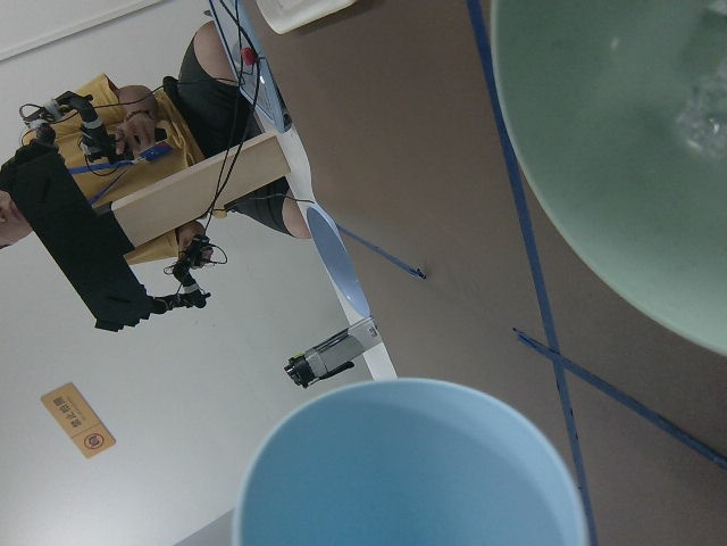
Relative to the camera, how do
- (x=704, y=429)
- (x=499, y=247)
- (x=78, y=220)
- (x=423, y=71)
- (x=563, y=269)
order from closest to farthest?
(x=704, y=429) < (x=563, y=269) < (x=423, y=71) < (x=499, y=247) < (x=78, y=220)

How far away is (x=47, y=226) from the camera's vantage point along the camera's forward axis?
107.5 centimetres

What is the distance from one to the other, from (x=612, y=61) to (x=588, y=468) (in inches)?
12.24

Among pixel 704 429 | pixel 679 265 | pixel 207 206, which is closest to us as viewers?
pixel 679 265

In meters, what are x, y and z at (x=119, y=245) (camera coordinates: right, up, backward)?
(-0.531, 0.067, -1.148)

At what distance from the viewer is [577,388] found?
1.131 ft

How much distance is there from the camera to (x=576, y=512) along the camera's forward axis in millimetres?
179

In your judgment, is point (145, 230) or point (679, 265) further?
point (145, 230)

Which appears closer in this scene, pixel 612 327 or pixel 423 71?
pixel 612 327

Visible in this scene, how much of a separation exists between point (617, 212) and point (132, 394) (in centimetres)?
269.3

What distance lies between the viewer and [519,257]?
329 mm

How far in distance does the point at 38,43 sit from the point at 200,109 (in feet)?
3.620

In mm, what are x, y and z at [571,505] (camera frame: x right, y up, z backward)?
(71, -79, -181)

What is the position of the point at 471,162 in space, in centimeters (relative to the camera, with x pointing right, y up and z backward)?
(6.6, 7.0, -32.5)

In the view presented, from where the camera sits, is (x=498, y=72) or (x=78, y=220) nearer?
(x=498, y=72)

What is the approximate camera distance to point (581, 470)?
15.69 inches

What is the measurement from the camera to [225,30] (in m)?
1.005

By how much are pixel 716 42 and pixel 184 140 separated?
1.514 m

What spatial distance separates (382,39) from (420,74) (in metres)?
0.044

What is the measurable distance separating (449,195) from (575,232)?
196 millimetres

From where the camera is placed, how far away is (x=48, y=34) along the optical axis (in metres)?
2.036

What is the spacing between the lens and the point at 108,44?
2123 millimetres

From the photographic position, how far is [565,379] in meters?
0.352
